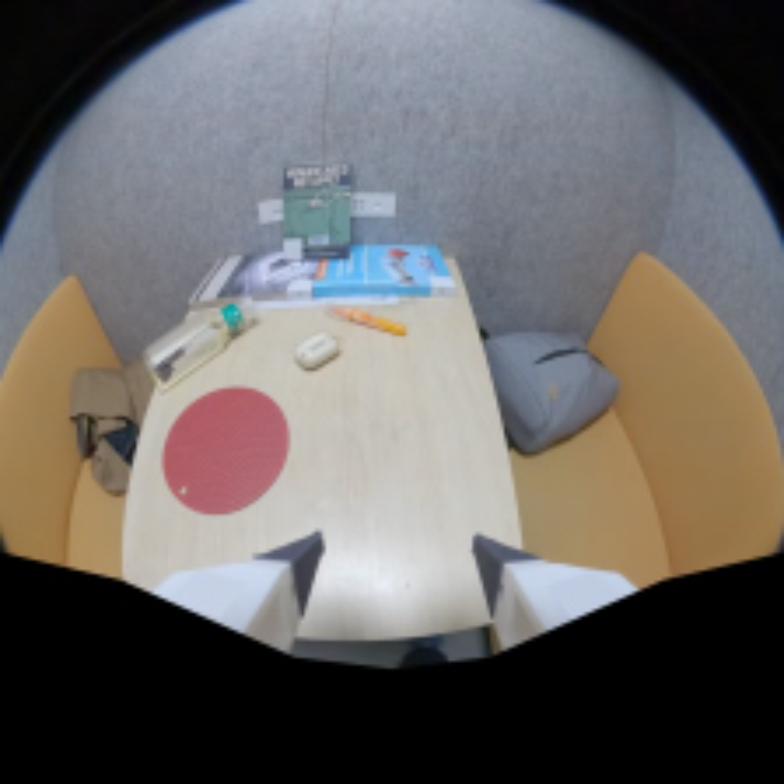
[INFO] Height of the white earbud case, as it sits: 0.03 meters.
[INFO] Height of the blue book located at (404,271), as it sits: 0.03 meters.
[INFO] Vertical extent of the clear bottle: 0.06 meters.
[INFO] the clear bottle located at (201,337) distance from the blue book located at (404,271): 0.38 meters.
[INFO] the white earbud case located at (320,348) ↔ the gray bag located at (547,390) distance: 0.47 meters.
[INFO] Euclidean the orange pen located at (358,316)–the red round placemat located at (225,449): 0.28 meters.
